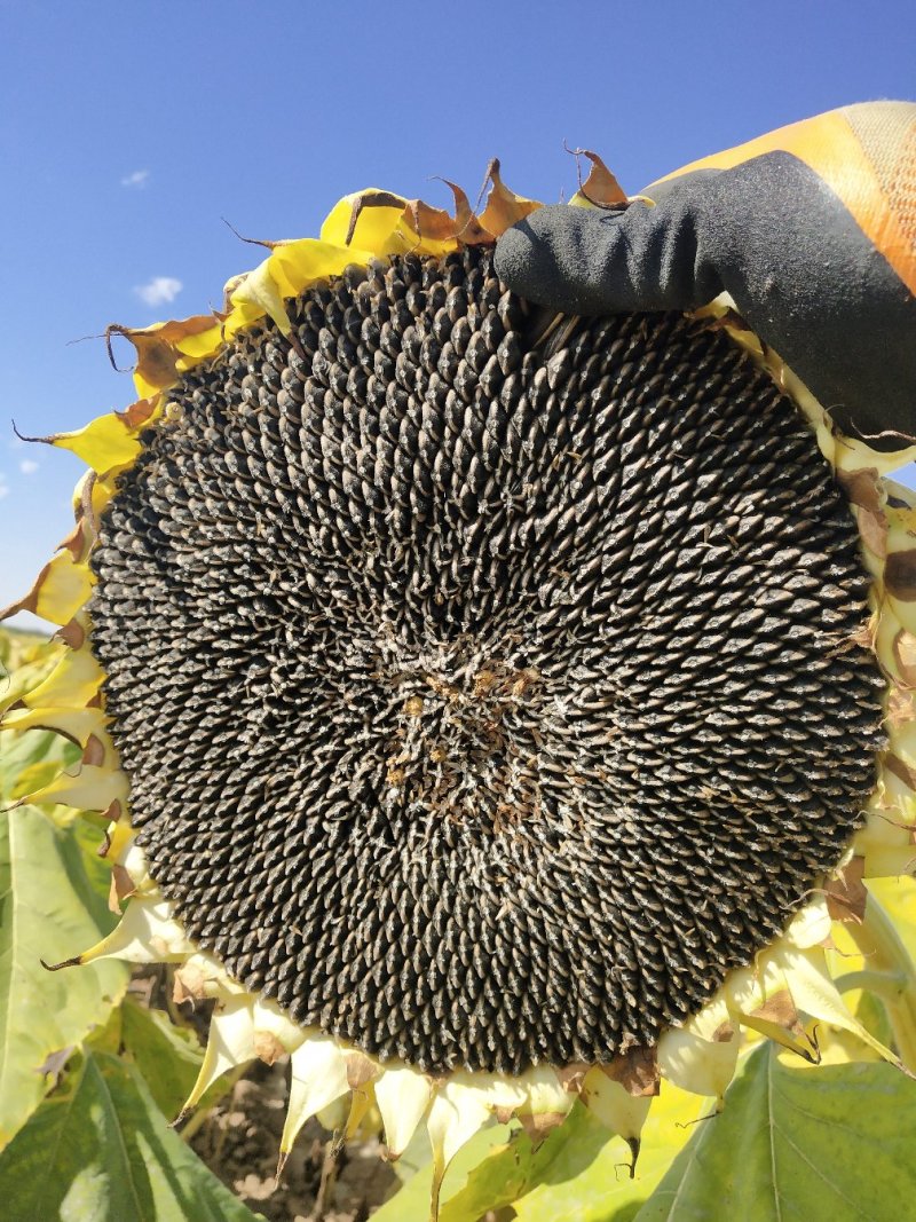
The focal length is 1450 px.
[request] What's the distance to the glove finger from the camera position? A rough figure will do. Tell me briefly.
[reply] About 0.35 meters from the camera.
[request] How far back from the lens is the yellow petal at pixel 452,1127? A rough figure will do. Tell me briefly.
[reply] Roughly 0.42 meters from the viewpoint.
